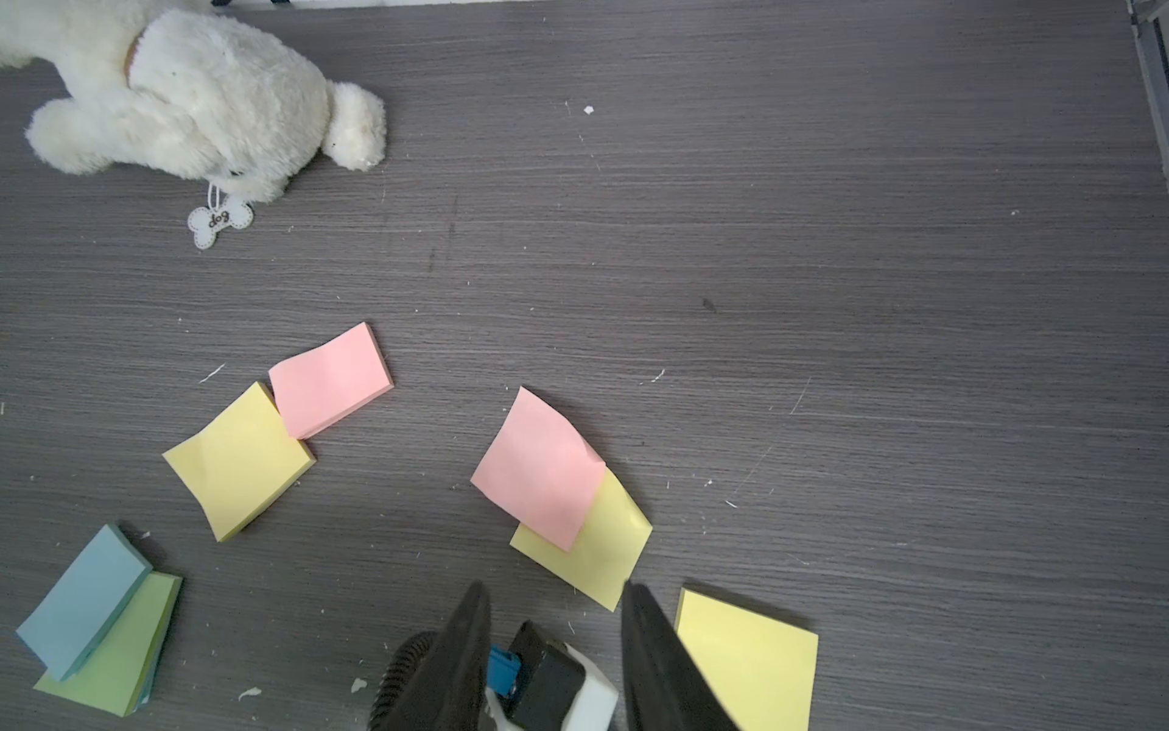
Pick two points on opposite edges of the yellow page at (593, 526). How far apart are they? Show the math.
Real size ≈ 6.7 cm
Edges: (560, 578), (621, 485)
Size in the image = √((621 - 560)² + (578 - 485)²) = 111 px
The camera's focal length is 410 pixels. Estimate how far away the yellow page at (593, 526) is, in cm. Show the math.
Depth = focal length · real size / size in the image = 410 · 6.7 / 111 = 24.7 cm
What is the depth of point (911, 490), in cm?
25.2
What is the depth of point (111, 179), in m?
0.374
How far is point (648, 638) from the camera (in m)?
0.075
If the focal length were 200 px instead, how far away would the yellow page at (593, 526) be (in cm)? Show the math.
Depth = focal length · real size / size in the image = 200 · 6.7 / 111 = 12.1 cm
